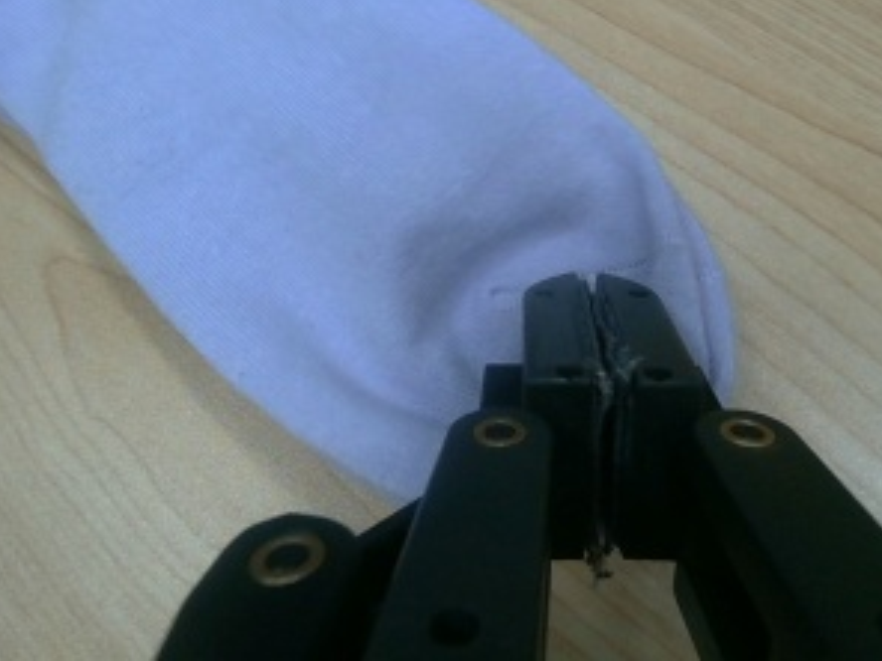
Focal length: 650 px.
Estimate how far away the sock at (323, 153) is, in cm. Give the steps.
True size ~ 8.0 cm
Edges: (163, 309), (478, 5)
Apparent size = sqrt((478 - 163)**2 + (309 - 5)**2) = 438 px
Distance from the camera = focal length * true size / apparent size = 650 * 8.0 / 438 = 11.9 cm
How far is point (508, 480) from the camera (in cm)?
6.4
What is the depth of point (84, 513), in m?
0.108
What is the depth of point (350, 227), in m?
0.101
